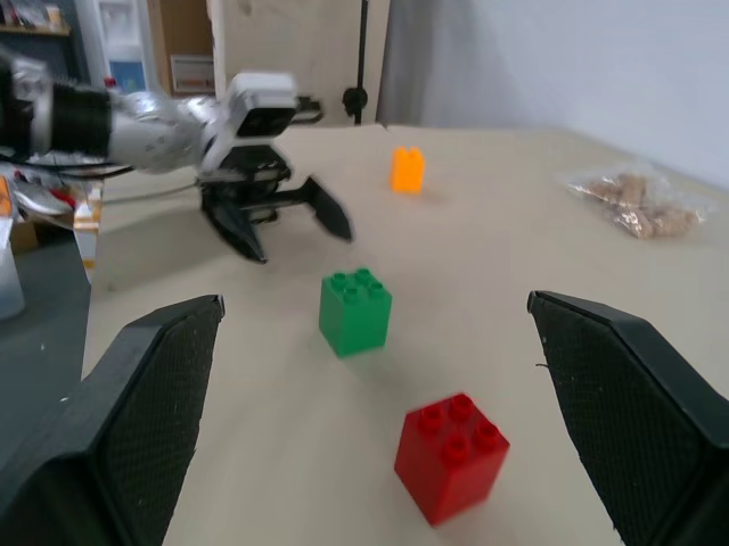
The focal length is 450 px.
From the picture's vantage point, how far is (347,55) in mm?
1058

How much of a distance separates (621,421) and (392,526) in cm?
14.7

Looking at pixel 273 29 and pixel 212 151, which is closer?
pixel 212 151

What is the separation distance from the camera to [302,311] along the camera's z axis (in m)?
0.305

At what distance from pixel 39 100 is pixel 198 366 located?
309mm

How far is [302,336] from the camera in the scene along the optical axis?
28.7 centimetres

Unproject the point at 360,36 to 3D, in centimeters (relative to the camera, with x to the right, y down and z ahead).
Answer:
(0.5, -52.5, 99.1)

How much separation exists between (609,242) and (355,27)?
0.838 m

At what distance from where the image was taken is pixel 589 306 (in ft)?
0.283

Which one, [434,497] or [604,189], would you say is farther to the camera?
[604,189]

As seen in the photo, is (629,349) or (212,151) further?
(212,151)

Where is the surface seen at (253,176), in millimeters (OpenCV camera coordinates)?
(-81, -74, 347)

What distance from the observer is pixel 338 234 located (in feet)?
1.206

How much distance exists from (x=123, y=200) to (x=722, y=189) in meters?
0.790

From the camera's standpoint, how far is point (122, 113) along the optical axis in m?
0.331

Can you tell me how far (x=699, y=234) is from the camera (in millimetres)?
486

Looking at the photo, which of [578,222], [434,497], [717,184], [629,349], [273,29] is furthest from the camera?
[273,29]

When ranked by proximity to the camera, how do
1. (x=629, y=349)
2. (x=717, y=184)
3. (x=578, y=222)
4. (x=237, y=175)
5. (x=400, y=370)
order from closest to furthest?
(x=629, y=349) < (x=400, y=370) < (x=237, y=175) < (x=578, y=222) < (x=717, y=184)

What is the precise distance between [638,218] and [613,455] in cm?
48.0

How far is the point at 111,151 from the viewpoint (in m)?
0.336

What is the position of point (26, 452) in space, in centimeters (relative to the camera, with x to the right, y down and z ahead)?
(-4.2, 2.3, 5.7)

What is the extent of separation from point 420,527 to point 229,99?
11.22 inches

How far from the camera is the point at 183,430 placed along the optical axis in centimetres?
7.8
